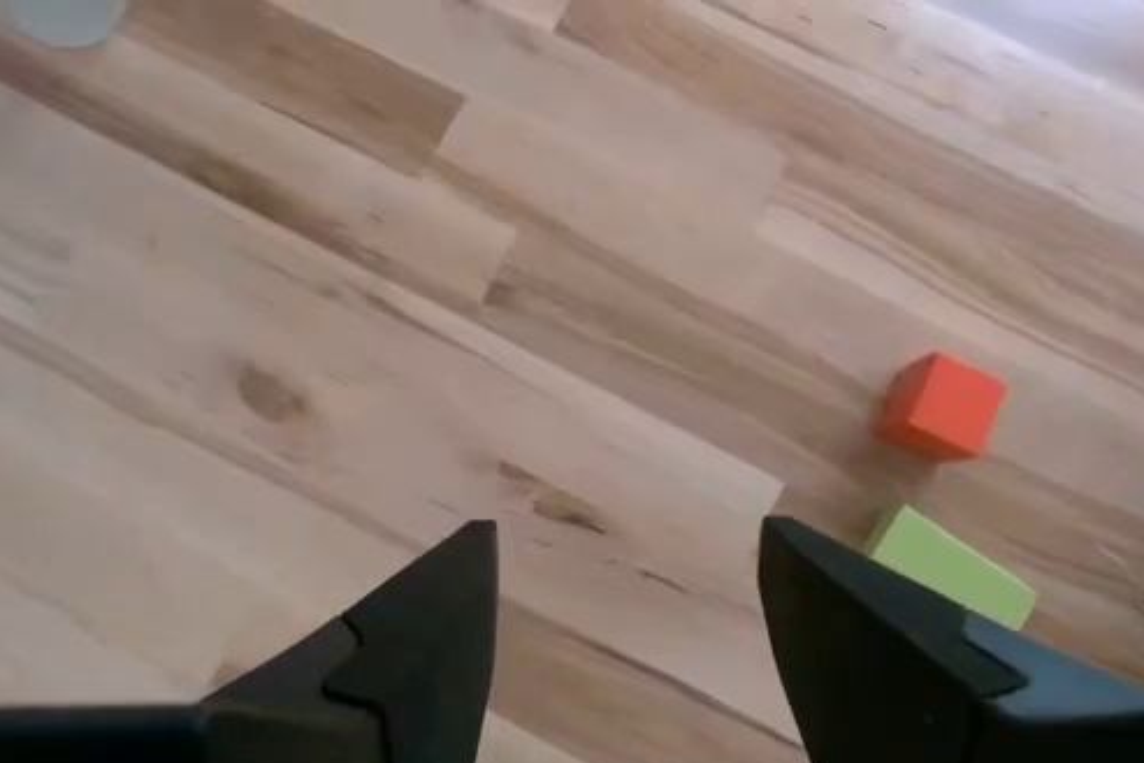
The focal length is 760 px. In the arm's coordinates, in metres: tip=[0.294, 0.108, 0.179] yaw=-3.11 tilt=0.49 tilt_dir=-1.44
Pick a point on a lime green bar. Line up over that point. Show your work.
Lime green bar: pixel (910, 543)
Where the gripper would land: (622, 527)
Error right in the image ≈ 0.108 m
Error up in the image ≈ -0.006 m
Image right, in the arm's axes = (cos(yaw), sin(yaw)) = (cos(-3.11), sin(-3.11)) = (-1.000, -0.032)
Image up, in the arm's axes = (-sin(yaw), cos(yaw)) = (0.032, -1.000)
Move = error right * image right + error up * image up = 0.108 * (-1.000, -0.032) + (-0.006) * (0.032, -1.000) = (-0.108, 0.003) m
New position = tip + move = (0.294, 0.108) + (-0.108, 0.003) = (0.186, 0.111) m
Distance to move = sqrt((-0.108)^2 + 0.003^2) = 0.108 m
Lined up before the move (within 0.02 m)? 0.108 >= 0.02, so no
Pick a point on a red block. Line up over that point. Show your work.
Red block: pixel (947, 397)
Where the gripper would land: (622, 527)
Error right in the image ≈ 0.120 m
Error up in the image ≈ 0.047 m
Image right, in the arm's axes = (cos(yaw), sin(yaw)) = (cos(-3.11), sin(-3.11)) = (-1.000, -0.032)
Image up, in the arm's axes = (-sin(yaw), cos(yaw)) = (0.032, -1.000)
Move = error right * image right + error up * image up = 0.120 * (-1.000, -0.032) + 0.047 * (0.032, -1.000) = (-0.118, -0.051) m
New position = tip + move = (0.294, 0.108) + (-0.118, -0.051) = (0.176, 0.057) m
Distance to move = sqrt((-0.118)^2 + (-0.051)^2) = 0.129 m
Lined up before the move (within 0.02 m)? 0.129 >= 0.02, so no
